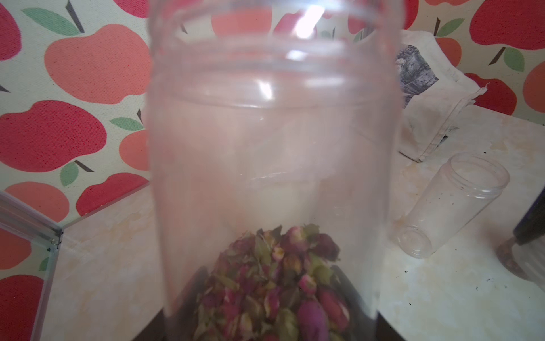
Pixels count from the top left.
- the empty open jar located at 450,204 / the point at 417,185 distance (m): 0.202
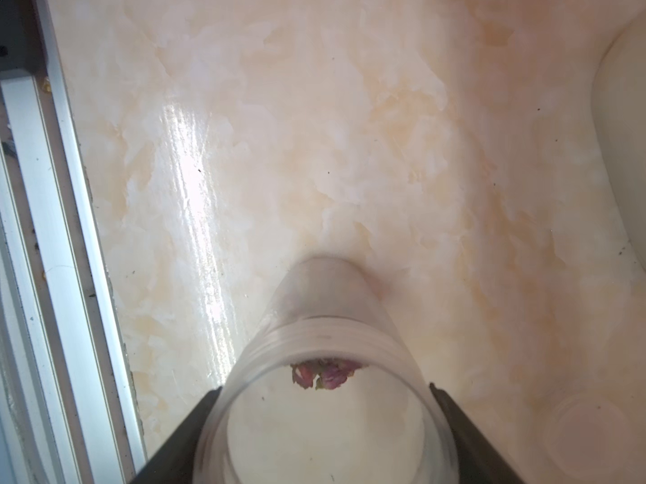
- the loose round lid located at 584,438 / the point at 617,201 distance (m): 0.160
